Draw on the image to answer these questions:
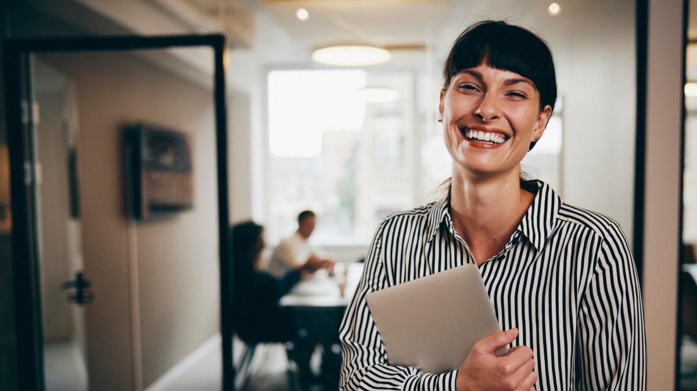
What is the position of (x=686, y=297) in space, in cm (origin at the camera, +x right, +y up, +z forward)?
(170, -51, 221)

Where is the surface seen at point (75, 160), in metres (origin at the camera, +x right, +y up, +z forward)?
(-1.63, 0.21, 2.62)

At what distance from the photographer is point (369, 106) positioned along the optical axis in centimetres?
484

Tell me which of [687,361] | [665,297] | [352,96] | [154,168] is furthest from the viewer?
[352,96]

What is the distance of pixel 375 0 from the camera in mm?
2830

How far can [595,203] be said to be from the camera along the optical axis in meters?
2.06

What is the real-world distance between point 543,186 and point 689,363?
241 cm

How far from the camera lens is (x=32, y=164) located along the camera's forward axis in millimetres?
2295

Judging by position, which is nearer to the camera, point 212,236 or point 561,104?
point 561,104

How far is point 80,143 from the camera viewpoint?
8.73 ft

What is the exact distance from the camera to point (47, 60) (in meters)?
2.50

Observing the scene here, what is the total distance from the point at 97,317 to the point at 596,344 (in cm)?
289

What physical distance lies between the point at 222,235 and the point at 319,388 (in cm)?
151

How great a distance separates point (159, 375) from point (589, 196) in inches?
118

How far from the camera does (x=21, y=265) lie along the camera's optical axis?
227cm

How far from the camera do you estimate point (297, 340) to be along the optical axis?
3.10 meters

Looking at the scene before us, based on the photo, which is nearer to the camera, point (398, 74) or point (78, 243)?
point (78, 243)

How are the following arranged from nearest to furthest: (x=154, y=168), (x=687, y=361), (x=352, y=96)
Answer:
(x=687, y=361), (x=154, y=168), (x=352, y=96)

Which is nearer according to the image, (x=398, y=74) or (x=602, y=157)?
(x=602, y=157)

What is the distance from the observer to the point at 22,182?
2.24 m

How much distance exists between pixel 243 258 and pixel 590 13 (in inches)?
100

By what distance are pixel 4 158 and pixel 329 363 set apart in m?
2.36

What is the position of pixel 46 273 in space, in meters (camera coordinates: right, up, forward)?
(-2.01, -0.52, 2.92)
